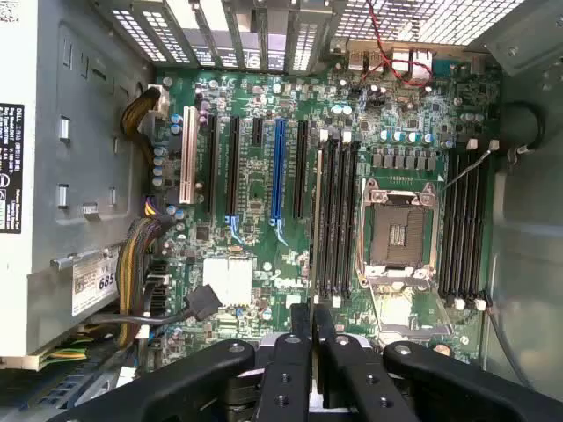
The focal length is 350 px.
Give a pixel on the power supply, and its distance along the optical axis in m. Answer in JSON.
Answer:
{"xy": [53, 177], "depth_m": 0.189}

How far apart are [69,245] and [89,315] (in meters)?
0.06

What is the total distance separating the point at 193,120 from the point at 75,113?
0.357 feet

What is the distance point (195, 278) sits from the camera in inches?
12.70

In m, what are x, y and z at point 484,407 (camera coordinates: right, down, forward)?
(0.047, 0.044, 0.079)

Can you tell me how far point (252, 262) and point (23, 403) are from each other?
0.633 ft

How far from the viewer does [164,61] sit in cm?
29.8

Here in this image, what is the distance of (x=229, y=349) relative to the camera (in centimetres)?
10.1

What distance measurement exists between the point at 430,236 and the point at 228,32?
24.9 centimetres

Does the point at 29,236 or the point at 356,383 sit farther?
the point at 29,236

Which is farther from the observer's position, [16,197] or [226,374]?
[16,197]

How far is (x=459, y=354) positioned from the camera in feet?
1.09

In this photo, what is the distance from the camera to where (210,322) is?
322 millimetres

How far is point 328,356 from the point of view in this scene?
0.344 ft

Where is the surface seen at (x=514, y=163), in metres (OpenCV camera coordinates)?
(0.209, -0.047, 0.306)

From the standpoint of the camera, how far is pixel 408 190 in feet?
1.07

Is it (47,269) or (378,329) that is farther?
(378,329)

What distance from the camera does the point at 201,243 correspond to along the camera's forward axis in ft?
1.05

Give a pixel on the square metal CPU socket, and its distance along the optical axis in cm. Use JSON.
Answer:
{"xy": [397, 236], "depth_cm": 32.6}
